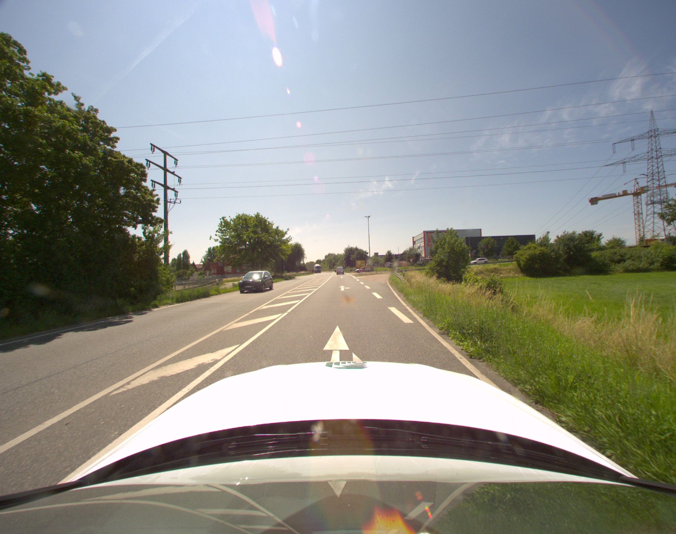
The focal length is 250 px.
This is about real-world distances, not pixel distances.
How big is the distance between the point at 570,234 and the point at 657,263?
1496 centimetres

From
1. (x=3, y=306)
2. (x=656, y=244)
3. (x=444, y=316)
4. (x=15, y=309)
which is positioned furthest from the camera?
(x=656, y=244)

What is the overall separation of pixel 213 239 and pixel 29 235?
121 ft

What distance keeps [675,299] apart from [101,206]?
3131 cm

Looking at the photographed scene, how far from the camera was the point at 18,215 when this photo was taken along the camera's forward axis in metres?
7.94

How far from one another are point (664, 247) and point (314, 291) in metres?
70.0

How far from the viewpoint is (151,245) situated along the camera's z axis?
46.3 feet

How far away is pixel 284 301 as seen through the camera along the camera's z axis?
12300 mm

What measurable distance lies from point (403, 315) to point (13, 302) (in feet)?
39.8

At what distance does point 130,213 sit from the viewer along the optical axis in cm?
1185

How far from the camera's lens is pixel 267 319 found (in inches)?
313

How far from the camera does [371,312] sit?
8585 millimetres

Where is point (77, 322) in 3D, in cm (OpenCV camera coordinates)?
(-787, 167, 751)

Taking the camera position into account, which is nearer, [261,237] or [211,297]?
[211,297]

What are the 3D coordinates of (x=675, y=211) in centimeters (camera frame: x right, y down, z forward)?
(6607, -1066, 5029)

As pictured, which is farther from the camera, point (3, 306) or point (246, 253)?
point (246, 253)

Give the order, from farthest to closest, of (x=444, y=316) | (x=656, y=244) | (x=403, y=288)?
(x=656, y=244) > (x=403, y=288) > (x=444, y=316)

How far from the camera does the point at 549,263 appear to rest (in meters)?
48.5

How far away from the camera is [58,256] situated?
29.8 ft

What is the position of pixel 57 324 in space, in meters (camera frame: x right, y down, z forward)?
(-7.96, 1.62, 7.06)

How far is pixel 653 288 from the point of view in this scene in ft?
74.7

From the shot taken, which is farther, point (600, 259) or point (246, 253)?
point (600, 259)

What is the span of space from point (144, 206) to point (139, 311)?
485 cm
